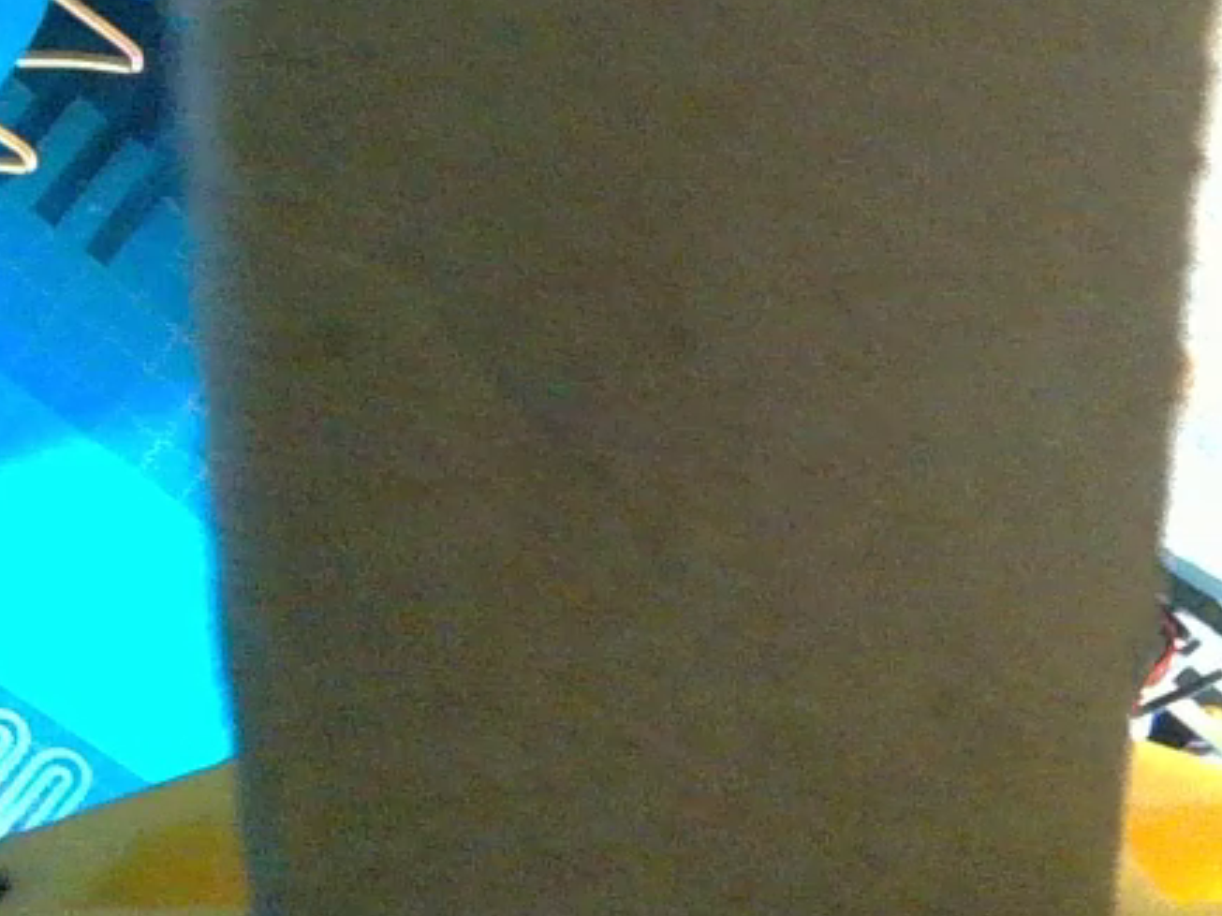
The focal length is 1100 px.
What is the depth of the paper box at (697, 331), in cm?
5.1
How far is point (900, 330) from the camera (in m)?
0.051
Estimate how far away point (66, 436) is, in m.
0.788
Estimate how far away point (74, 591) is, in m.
0.800
